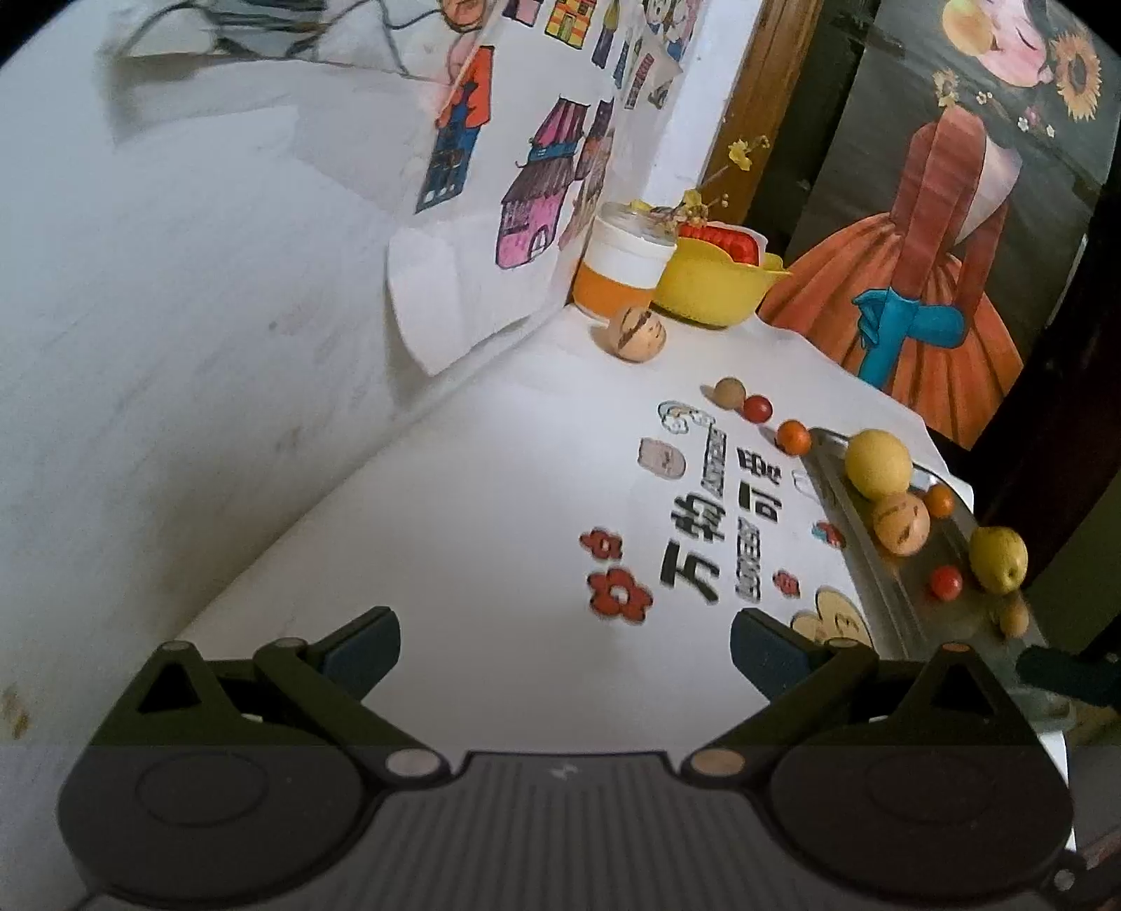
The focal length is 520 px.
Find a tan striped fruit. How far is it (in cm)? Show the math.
Location: (636, 333)
Endpoints: (607, 334), (665, 334)
Size in the image = 665 − 607 = 58 px
True size ≈ 4.8 cm
Depth = focal length × true size / size in the image = 520 × 4.8 / 58 = 43.0 cm
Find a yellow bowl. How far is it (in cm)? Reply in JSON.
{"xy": [702, 286], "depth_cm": 51.2}
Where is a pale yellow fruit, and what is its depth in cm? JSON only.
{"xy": [877, 463], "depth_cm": 34.9}
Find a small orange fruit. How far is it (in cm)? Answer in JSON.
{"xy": [792, 438], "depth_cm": 37.9}
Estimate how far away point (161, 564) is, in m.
0.129
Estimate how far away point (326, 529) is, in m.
0.201
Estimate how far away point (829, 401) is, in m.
0.527
